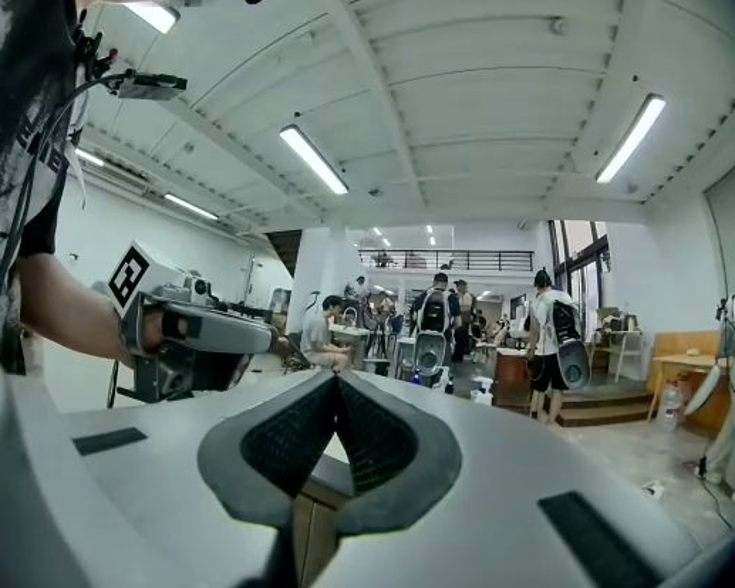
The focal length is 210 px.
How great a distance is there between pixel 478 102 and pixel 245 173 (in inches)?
123.74

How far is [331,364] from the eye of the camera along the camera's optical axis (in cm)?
249.7

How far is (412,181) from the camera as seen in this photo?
7.827 ft

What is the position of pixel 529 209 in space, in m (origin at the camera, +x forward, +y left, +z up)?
(2.701, -2.427, 1.155)

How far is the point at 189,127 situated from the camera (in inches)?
54.77

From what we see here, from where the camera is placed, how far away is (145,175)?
2.358 metres

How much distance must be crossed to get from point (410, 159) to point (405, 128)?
0.349m

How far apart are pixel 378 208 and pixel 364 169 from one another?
1.029 m

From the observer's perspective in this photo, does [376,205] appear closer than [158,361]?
No

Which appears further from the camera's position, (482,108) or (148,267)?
(482,108)

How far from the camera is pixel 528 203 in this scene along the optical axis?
2700mm

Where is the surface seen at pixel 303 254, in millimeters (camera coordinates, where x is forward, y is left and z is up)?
(4160, 1286, 781)

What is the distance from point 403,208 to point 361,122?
178.2cm

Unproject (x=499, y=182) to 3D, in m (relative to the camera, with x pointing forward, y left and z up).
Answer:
(2.430, -1.784, 1.397)

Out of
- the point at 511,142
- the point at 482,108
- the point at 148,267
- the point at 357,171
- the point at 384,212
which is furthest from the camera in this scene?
the point at 384,212

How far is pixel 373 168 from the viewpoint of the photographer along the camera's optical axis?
246.3cm

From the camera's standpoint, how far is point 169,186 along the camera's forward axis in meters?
2.768

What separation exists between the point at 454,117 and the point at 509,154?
844mm

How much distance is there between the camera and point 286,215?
4.058 m

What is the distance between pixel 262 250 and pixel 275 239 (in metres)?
0.458

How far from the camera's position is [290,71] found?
1.116 metres

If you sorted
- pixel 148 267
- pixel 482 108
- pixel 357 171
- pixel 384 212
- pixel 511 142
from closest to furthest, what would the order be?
1. pixel 148 267
2. pixel 482 108
3. pixel 511 142
4. pixel 357 171
5. pixel 384 212

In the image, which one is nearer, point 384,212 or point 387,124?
point 387,124
